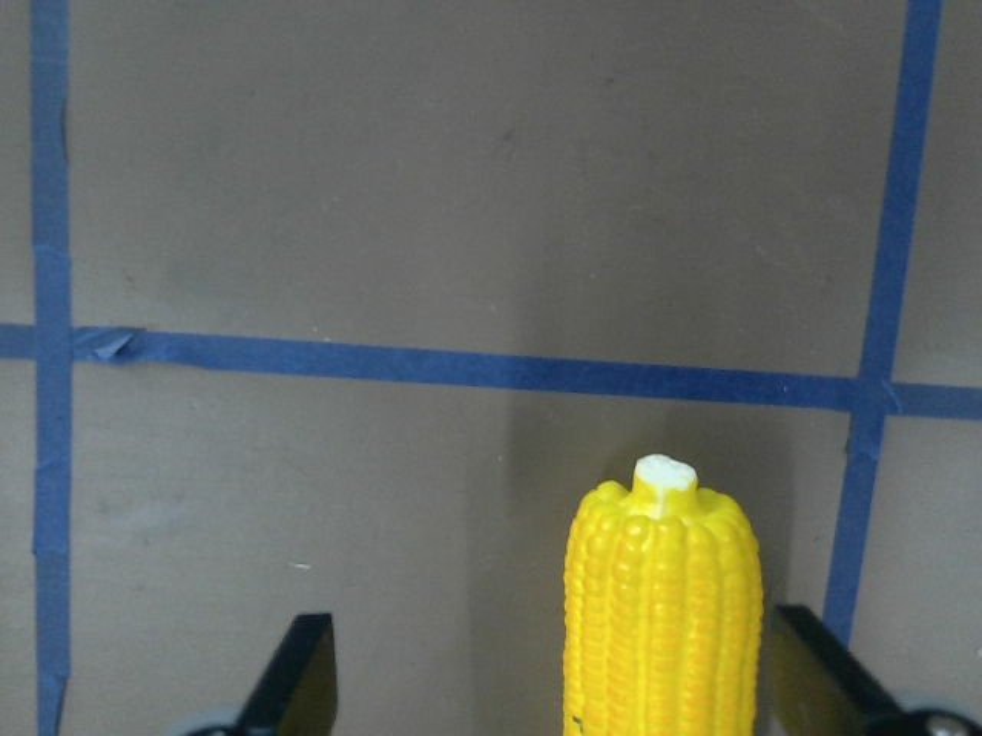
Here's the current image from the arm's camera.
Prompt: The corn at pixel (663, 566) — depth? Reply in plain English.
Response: 16.7 centimetres from the camera.

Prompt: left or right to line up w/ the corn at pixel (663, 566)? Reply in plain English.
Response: Right, judging by the image.

